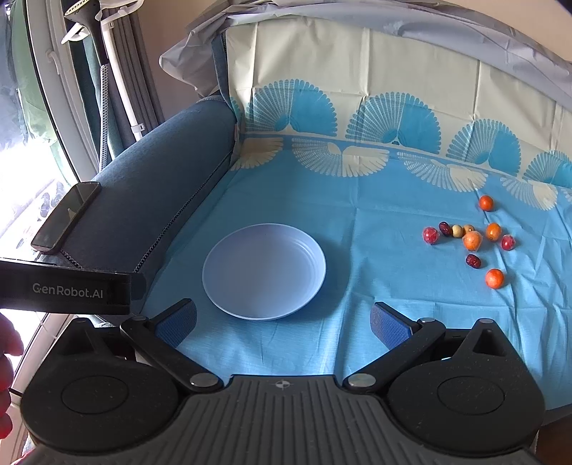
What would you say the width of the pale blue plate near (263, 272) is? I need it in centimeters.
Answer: 19.3 centimeters.
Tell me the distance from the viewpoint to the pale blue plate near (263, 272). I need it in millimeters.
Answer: 431 millimeters.
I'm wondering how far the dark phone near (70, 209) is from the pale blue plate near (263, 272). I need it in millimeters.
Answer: 346 millimeters.
